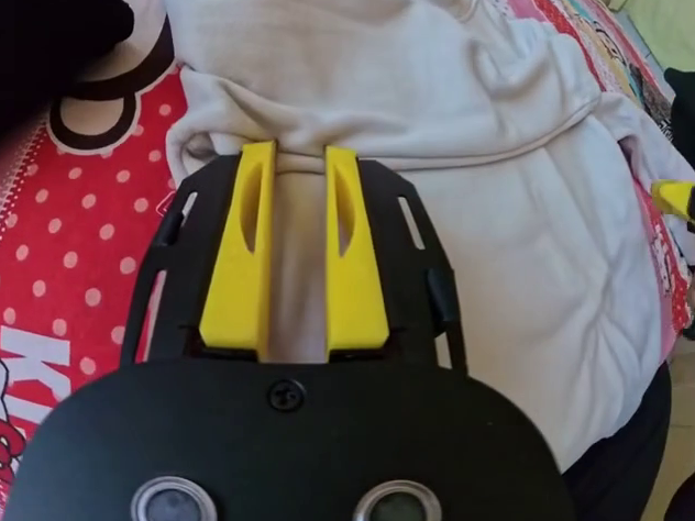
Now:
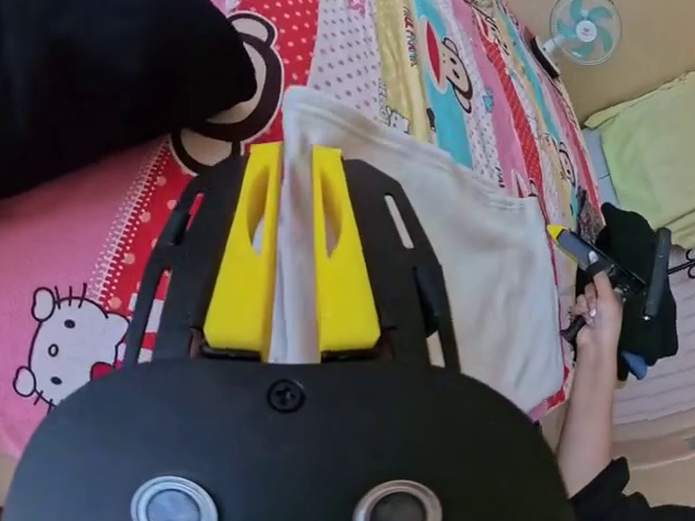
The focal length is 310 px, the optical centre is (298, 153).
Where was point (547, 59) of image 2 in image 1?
out of view
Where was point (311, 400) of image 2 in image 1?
on the gripper
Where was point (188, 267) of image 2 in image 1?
on the gripper
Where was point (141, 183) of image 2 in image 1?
[10, 179]
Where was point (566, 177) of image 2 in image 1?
[614, 56]
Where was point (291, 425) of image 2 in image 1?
on the gripper
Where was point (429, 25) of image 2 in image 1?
out of view
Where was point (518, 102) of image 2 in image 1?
out of view
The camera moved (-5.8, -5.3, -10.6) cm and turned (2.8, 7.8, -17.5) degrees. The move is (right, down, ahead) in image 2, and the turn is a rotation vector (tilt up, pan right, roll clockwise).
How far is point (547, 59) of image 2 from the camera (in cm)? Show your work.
Match in image 1: out of view, so can't triangulate
Estimated depth ≈ 119.2 cm
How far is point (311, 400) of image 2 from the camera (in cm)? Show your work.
Match in image 1: it moves with the camera, so can't triangulate
Estimated depth ≈ 4.5 cm
